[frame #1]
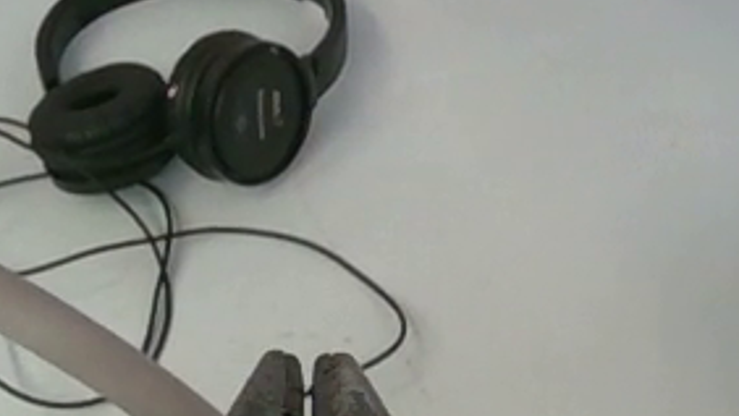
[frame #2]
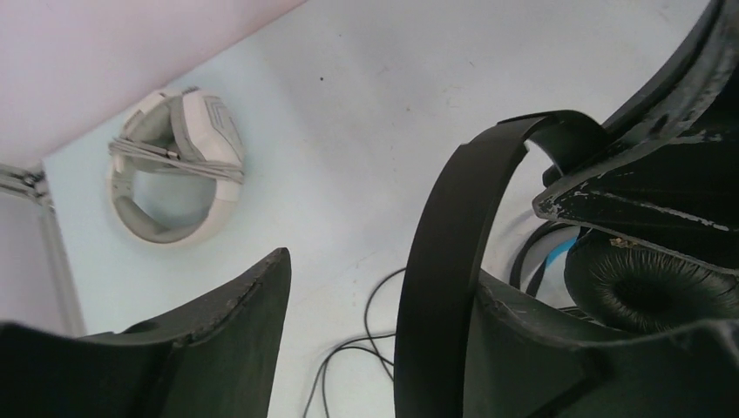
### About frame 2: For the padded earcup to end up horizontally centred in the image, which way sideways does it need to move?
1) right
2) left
2) left

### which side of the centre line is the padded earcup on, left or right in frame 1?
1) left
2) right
1) left

